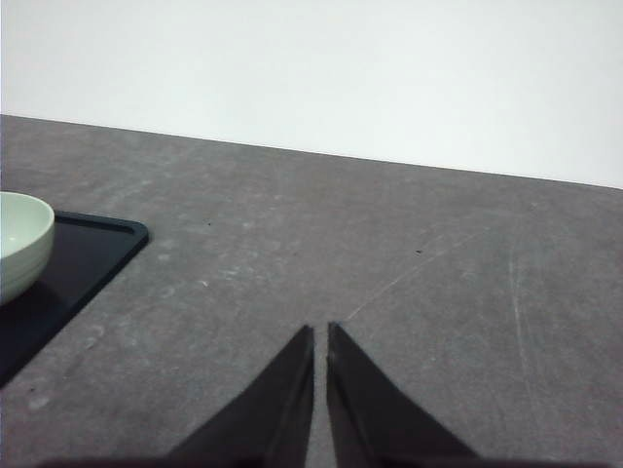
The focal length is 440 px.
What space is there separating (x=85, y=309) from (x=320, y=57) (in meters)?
0.496

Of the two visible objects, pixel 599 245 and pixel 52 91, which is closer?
pixel 599 245

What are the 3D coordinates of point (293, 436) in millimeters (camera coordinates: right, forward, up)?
(-5, 82, -38)

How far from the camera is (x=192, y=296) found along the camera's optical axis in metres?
0.362

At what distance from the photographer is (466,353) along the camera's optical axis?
0.333m

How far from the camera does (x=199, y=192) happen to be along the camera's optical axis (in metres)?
0.549

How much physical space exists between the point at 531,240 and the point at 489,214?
6.9 centimetres

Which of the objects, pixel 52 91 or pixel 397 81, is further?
pixel 52 91

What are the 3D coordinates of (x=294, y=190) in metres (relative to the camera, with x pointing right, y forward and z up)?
(-0.034, 0.584, 0.056)

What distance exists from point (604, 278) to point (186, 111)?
0.629 meters

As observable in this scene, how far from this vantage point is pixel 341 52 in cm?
66.0

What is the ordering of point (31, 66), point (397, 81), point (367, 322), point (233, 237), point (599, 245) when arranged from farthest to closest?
point (31, 66) → point (397, 81) → point (599, 245) → point (233, 237) → point (367, 322)

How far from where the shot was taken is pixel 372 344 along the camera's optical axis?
332 millimetres

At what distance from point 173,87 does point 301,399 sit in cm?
71.5

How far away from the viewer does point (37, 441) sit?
239 mm

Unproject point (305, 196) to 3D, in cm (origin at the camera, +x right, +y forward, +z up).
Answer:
(-1.9, 57.1, 4.7)

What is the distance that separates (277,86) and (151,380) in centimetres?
52.4

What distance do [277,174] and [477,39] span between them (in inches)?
13.55

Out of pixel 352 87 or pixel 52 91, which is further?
pixel 52 91

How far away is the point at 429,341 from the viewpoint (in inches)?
13.41

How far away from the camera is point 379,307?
374mm

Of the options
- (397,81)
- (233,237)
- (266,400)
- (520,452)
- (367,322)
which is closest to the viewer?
(266,400)

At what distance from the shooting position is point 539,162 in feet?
2.302
